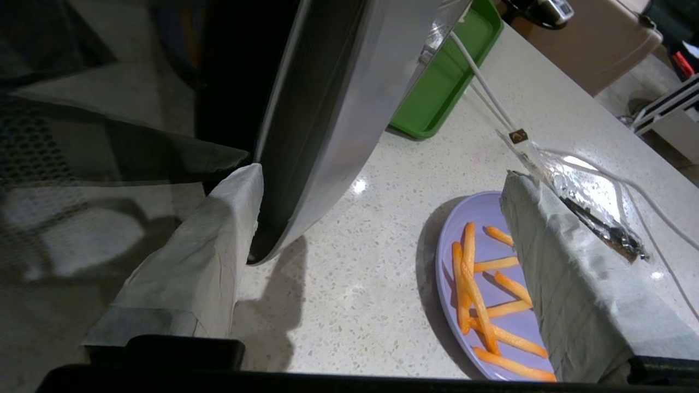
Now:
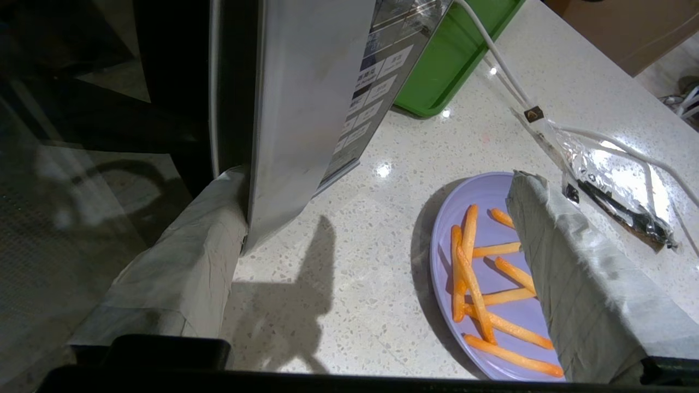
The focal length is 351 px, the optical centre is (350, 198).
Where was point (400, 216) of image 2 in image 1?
[404, 234]
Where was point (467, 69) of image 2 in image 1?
[456, 94]
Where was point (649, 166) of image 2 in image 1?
[618, 183]
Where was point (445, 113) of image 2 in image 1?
[439, 135]
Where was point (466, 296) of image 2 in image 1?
[471, 309]
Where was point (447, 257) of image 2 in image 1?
[450, 272]
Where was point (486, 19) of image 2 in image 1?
[470, 48]
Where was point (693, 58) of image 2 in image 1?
[639, 82]
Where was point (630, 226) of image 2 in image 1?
[607, 239]
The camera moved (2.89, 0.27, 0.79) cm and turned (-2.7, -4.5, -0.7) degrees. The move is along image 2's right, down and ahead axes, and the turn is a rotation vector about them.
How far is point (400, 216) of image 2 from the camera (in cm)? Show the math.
In image 1: (404, 234)
Lens distortion: small
With the camera's turn undone = (404, 234) rotated by (2.7, 4.5, 0.7) degrees = (432, 219)
Shift in x = 432 - 400 = 32 px
Pixels from centre = 432 - 350 = 82 px
Depth = (focal length * move right - pixels from centre * move ahead) / shift = (351 * 2.89 - 82 * 0.79) / 32 = (1014.39 - 64.78) / 32 = 949.61 / 32 = 29.7 cm
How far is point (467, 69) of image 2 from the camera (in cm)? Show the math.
In image 1: (456, 94)
Lens distortion: small
With the camera's turn undone = (456, 94) rotated by (2.7, 4.5, 0.7) degrees = (490, 74)
Shift in x = 490 - 467 = 23 px
Pixels from centre = 490 - 350 = 140 px
Depth = (focal length * move right - pixels from centre * move ahead) / shift = (351 * 2.89 - 140 * 0.79) / 23 = (1014.39 - 110.6) / 23 = 903.79 / 23 = 39.3 cm
